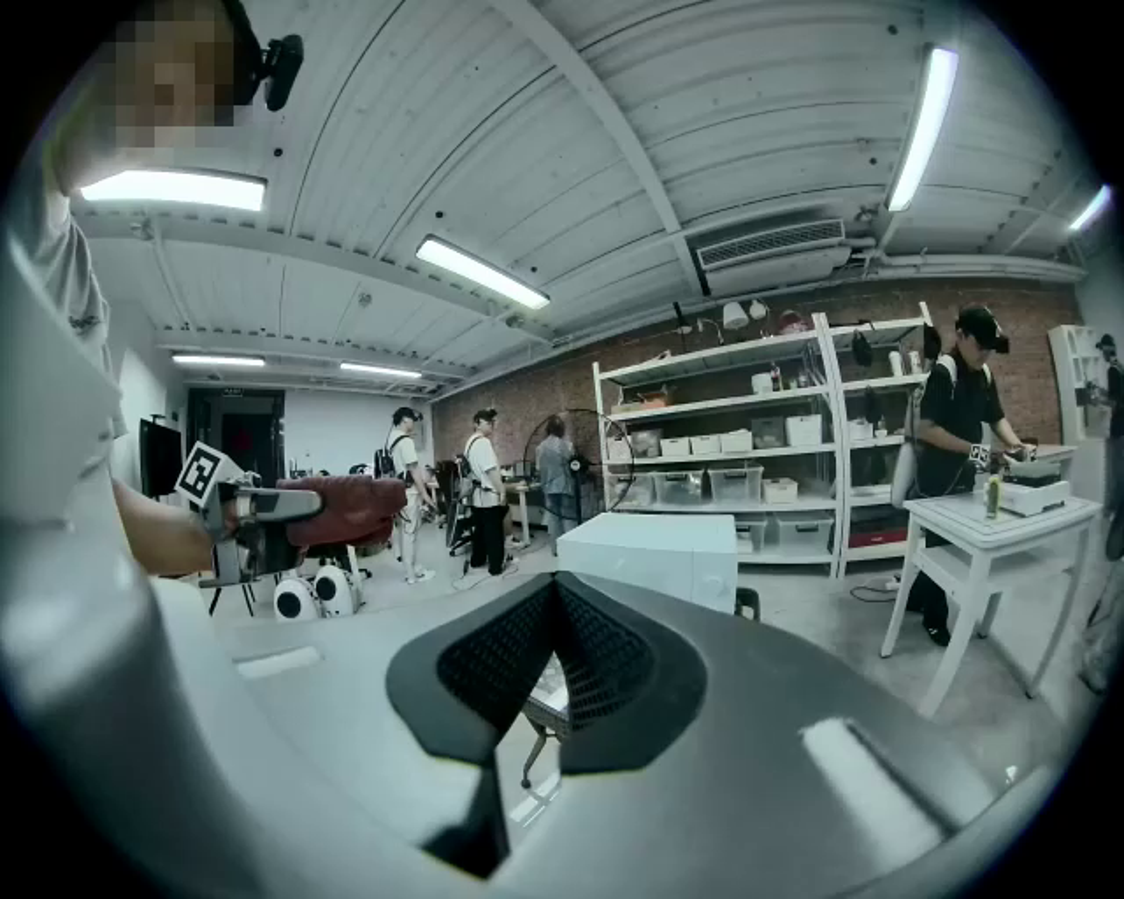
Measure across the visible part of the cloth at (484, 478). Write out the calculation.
Actual span ≈ 71.1 cm
Edges: (480, 435), (488, 509)
Span in pixels = sqrt((488 - 480)^2 + (509 - 435)^2) = 74 px
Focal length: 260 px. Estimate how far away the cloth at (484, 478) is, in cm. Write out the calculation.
Distance = focal length * actual span / span in pixels = 260 * 71.1 / 74 = 249.8 cm
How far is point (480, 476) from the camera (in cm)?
245.8
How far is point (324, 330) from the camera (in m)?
2.62
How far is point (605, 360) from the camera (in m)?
3.25
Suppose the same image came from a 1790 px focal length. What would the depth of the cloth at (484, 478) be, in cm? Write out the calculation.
Distance = focal length * actual span / span in pixels = 1790 * 71.1 / 74 = 1719.9 cm
